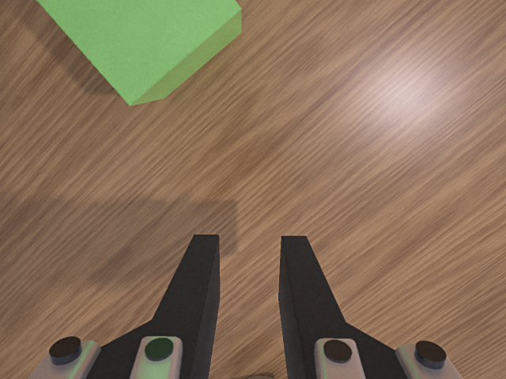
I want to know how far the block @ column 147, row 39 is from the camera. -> 7.9 cm
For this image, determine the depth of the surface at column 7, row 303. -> 14.7 cm
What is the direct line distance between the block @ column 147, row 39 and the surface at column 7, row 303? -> 13.7 cm
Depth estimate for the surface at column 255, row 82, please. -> 12.2 cm
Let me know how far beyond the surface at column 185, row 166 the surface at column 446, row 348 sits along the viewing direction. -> 3.2 cm
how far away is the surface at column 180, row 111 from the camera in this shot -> 12.4 cm
